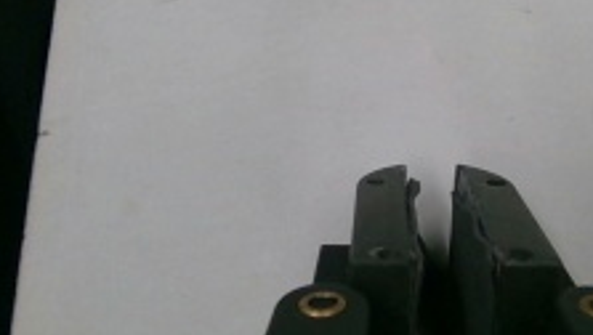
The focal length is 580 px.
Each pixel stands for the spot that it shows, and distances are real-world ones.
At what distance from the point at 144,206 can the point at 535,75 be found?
9.0 centimetres

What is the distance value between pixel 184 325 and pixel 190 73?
59mm

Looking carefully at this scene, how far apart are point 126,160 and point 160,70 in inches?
0.96

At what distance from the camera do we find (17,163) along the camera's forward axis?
0.242 metres

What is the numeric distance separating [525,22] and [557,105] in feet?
0.077

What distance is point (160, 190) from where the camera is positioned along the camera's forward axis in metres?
0.127

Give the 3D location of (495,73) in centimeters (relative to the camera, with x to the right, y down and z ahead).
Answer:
(4.5, -2.1, 12.6)

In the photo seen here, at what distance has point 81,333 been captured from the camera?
116mm

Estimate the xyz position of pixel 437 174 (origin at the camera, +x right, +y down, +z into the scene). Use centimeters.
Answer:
(2.7, 0.1, 11.0)

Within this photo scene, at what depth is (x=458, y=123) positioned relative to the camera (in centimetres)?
12.2

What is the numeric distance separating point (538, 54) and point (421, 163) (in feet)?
0.128

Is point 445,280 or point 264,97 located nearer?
point 445,280

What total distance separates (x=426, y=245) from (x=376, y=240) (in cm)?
2.6

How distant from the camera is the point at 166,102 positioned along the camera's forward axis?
137 mm

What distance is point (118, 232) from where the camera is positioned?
4.90 inches

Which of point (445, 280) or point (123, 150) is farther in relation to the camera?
point (123, 150)

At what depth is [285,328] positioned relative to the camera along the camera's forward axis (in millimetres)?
61

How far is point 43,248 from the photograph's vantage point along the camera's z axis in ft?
0.413

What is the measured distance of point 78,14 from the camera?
15.4cm

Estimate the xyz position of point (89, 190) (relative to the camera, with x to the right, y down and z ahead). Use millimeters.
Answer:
(-44, 5, 130)

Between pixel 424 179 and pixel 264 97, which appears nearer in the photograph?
pixel 424 179
